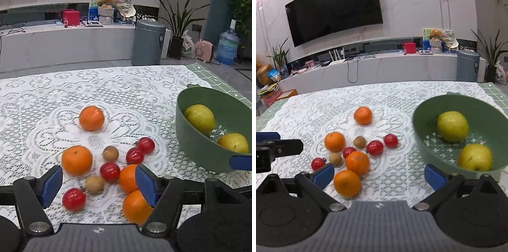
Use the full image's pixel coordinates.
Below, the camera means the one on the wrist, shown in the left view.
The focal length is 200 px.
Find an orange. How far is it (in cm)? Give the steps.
Location: (76, 160)
Opposite edges: (60, 160), (92, 160)
Span in pixels = 92 - 60 = 32 px
Real span: about 4.7 cm
Depth = focal length * real span / span in pixels = 200 * 4.7 / 32 = 29.4 cm
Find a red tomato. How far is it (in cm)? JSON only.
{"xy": [74, 199], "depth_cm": 24.1}
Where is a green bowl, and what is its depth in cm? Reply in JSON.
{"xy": [191, 146], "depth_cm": 29.5}
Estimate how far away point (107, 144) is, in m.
0.355
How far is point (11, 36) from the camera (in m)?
1.323
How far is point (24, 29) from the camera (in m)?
1.450
